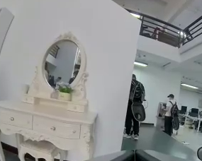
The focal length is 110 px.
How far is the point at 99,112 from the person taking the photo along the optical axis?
3.855 ft

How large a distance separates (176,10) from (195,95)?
4.04 meters

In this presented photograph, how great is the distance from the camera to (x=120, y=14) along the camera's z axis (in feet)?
4.31

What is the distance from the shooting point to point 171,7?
11.198 feet

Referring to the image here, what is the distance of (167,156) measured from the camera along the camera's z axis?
0.06 metres

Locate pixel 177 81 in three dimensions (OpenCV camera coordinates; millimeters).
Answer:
(3058, -52, 3597)

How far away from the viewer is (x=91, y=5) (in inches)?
52.69

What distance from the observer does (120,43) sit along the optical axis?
126.9 centimetres

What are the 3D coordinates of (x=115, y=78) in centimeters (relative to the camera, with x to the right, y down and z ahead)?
(15.7, -3.0, 121.9)

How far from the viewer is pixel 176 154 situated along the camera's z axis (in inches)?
59.28

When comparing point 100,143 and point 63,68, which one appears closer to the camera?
point 100,143

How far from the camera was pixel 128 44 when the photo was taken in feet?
4.17

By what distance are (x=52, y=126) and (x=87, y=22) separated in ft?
3.85

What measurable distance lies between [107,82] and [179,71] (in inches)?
150.27

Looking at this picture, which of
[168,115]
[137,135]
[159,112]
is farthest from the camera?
[159,112]

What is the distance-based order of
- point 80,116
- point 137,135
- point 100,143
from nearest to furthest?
point 80,116, point 100,143, point 137,135

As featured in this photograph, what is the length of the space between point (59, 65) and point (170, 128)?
3576 mm

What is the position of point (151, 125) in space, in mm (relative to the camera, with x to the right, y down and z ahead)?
(1858, 1719, 3494)

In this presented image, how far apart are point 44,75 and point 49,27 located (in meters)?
0.58

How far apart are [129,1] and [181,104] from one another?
17.375ft

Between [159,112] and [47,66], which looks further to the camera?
[159,112]

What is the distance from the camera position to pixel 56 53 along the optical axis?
4.314 feet

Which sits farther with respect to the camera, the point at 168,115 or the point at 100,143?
the point at 168,115
